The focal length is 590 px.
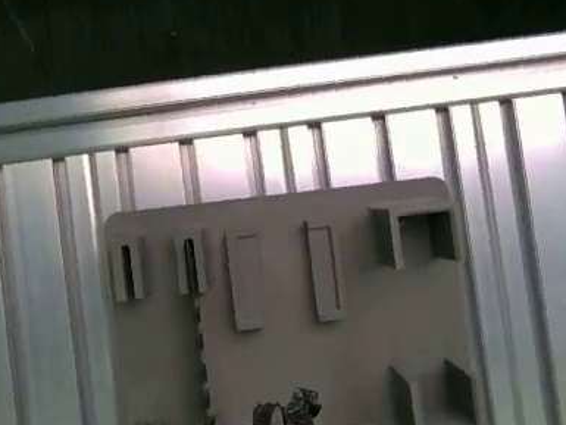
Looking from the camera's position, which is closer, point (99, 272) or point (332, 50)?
point (99, 272)

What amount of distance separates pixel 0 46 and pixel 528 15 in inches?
41.71

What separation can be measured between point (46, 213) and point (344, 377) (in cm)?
20.5

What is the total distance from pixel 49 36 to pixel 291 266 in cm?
98.3

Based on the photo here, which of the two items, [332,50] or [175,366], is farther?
[332,50]

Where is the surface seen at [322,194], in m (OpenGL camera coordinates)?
(0.023, 0.011, -0.352)

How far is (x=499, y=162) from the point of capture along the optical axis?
36.7 centimetres

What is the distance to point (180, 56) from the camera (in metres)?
1.129

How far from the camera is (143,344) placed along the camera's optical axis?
348mm

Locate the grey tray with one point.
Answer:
(359, 362)

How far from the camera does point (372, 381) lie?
0.356 metres

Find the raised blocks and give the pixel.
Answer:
[244, 280]

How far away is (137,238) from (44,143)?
0.291 feet

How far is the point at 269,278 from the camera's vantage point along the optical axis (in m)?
0.350

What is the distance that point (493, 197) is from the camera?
0.367m

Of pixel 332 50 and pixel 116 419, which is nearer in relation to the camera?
pixel 116 419

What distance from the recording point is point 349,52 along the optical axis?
1147 millimetres

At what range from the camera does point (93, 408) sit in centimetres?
35.2

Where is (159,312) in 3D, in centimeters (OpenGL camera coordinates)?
(-7.4, -5.9, -34.8)
